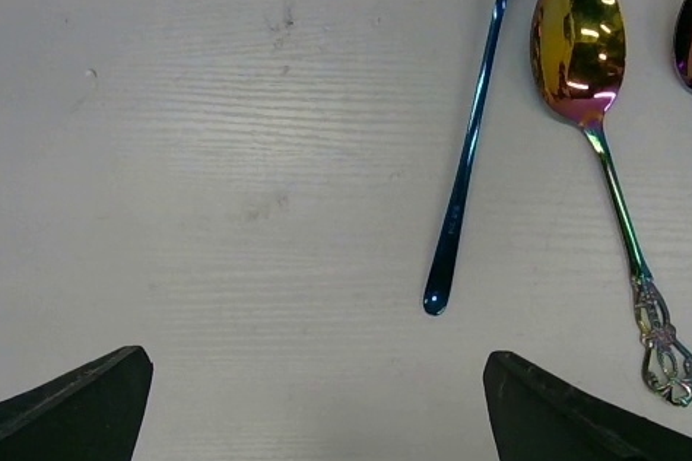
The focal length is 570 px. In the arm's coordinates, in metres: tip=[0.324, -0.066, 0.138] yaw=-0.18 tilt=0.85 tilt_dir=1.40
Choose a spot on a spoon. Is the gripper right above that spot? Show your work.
Spoon: pixel (578, 31)
Spot straight below the gripper: (329, 322)
Gap right in the picture ≈ 0.102 m
Gap up in the picture ≈ 0.122 m
Picture right, in the arm's axes = (cos(yaw), sin(yaw)) = (cos(-0.18), sin(-0.18)) = (0.984, -0.179)
Picture up, in the arm's axes = (-sin(yaw), cos(yaw)) = (0.179, 0.984)
Move = gap right × picture right + gap up × picture up = 0.102 × (0.984, -0.179) + 0.122 × (0.179, 0.984) = (0.122, 0.102) m
New position = tip + move = (0.324, -0.066) + (0.122, 0.102) = (0.446, 0.036) m
Distance to move = √(0.122² + 0.102²) = 0.159 m
Lined up (within 0.02 m)? 0.159 ≥ 0.02, so no
